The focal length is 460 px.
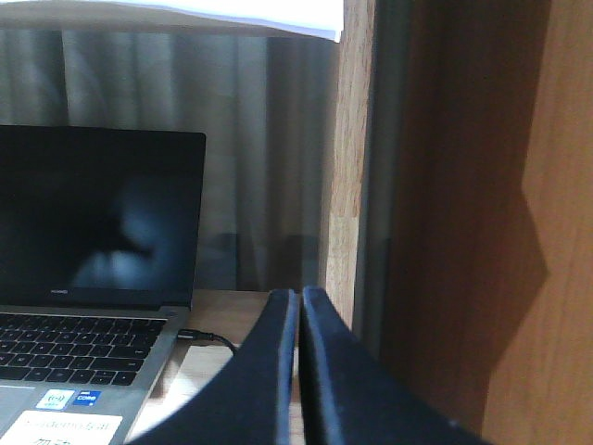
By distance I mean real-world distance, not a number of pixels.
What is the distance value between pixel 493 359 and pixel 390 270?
0.34m

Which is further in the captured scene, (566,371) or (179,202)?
(179,202)

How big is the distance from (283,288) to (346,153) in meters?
0.50

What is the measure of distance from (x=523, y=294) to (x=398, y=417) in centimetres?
31.8

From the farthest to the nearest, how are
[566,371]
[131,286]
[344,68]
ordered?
[131,286] > [566,371] > [344,68]

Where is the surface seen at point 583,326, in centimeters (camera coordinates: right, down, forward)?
(17.7, 7.3, 28.5)

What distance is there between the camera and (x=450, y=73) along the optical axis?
1.714 ft

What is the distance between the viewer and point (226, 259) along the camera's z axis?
0.70 meters

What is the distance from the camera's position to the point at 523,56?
37.2cm

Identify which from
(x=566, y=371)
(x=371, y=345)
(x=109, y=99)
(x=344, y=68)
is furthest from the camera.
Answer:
(x=371, y=345)

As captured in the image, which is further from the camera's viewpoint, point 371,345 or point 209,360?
point 371,345

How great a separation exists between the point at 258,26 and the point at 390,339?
2.006 ft

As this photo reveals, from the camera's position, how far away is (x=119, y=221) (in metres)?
0.55

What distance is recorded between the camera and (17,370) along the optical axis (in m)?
0.41

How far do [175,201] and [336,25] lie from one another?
1.086 feet

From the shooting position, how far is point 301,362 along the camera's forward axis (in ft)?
0.35

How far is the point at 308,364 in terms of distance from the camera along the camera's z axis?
0.323 feet

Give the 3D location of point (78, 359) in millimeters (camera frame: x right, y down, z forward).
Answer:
(-199, 140, 429)

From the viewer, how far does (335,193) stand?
264mm

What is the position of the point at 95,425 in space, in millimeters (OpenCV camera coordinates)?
(-150, 164, 351)

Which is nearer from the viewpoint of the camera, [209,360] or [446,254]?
[209,360]

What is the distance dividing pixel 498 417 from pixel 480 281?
12.5 cm

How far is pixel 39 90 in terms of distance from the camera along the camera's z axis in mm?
646
